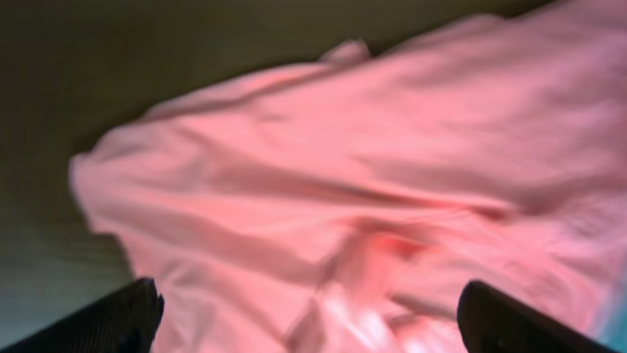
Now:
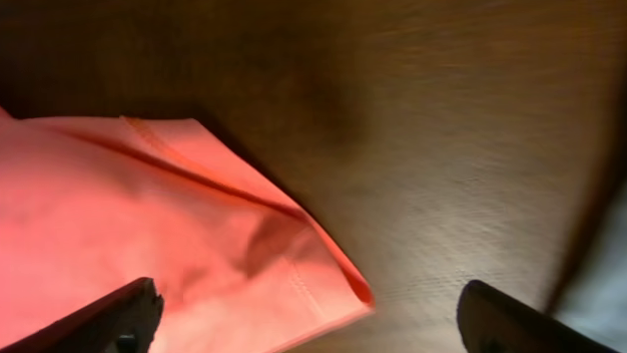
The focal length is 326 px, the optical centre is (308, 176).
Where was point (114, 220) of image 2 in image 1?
[310, 173]
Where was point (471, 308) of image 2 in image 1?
on the gripper
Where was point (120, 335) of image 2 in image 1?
on the gripper
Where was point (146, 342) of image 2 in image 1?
on the gripper
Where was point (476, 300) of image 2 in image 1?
on the gripper
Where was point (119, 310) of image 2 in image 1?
on the gripper
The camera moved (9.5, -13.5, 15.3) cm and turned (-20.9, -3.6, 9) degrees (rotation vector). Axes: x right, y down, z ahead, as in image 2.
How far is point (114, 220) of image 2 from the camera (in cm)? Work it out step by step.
Match in image 1: (310, 173)
Lens distortion: small
Corrected for the turn = (310, 173) rotated by (20.9, 3.6, -9) degrees = (321, 46)
Parallax in x = 321 − 114 = 207 px
Pixels from centre = 321 − 308 = 13 px
Depth = (focal length × move right − pixels from centre × move ahead) / parallax = (326 × 9.5 − 13 × 15.3) / 207 = (3097 − 198.9) / 207 = 2898.1 / 207 = 14.0 cm
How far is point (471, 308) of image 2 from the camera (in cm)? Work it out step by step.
Match in image 1: it moves with the camera, so can't triangulate
Depth ≈ 8.9 cm
